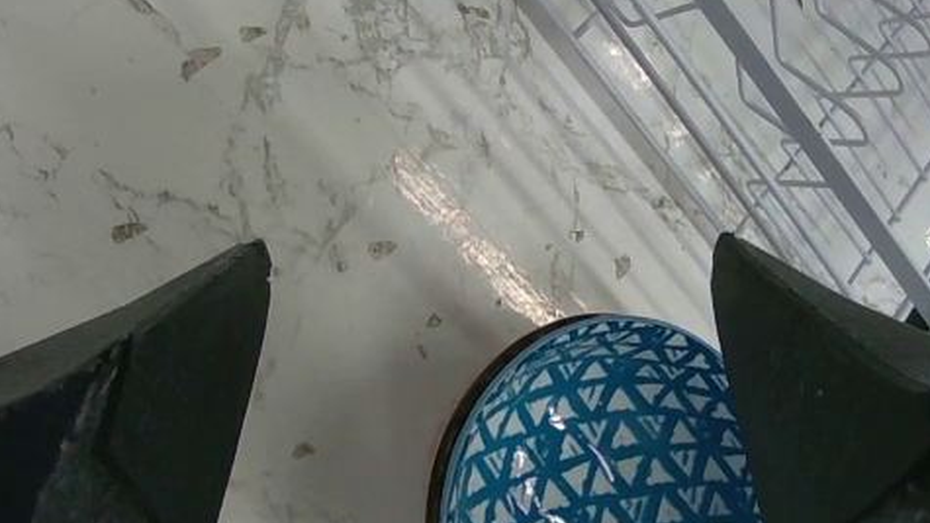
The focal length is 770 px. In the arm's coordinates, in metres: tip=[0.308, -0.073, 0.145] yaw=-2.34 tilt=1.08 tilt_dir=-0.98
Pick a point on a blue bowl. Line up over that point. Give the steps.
Blue bowl: at (592, 494)
Spot straight below the gripper: (352, 275)
Gap right in the picture ≈ 0.046 m
Gap up in the picture ≈ -0.059 m
Picture right, in the arm's axes = (cos(yaw), sin(yaw)) = (cos(-2.34), sin(-2.34)) = (-0.696, -0.718)
Picture up, in the arm's axes = (-sin(yaw), cos(yaw)) = (0.718, -0.696)
Move = gap right × picture right + gap up × picture up = 0.046 × (-0.696, -0.718) + (-0.059) × (0.718, -0.696) = (-0.074, 0.008) m
Goal = tip + move = (0.308, -0.073) + (-0.074, 0.008) = (0.234, -0.065) m
Length of the move = √((-0.074)² + 0.008²) = 0.074 m
Lined up before moving (within 0.02 m)? 0.074 ≥ 0.02, so no
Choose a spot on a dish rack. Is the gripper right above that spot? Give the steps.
Dish rack: at (819, 26)
Spot straight below the gripper: (352, 275)
Gap right in the picture ≈ 0.235 m
Gap up in the picture ≈ 0.126 m
Picture right, in the arm's axes = (cos(yaw), sin(yaw)) = (cos(-2.34), sin(-2.34)) = (-0.696, -0.718)
Picture up, in the arm's axes = (-sin(yaw), cos(yaw)) = (0.718, -0.696)
Move = gap right × picture right + gap up × picture up = 0.235 × (-0.696, -0.718) + 0.126 × (0.718, -0.696) = (-0.073, -0.256) m
Goal = tip + move = (0.308, -0.073) + (-0.073, -0.256) = (0.235, -0.329) m
Length of the move = √((-0.073)² + (-0.256)²) = 0.266 m
Lined up (within 0.02 m)? 0.266 ≥ 0.02, so no
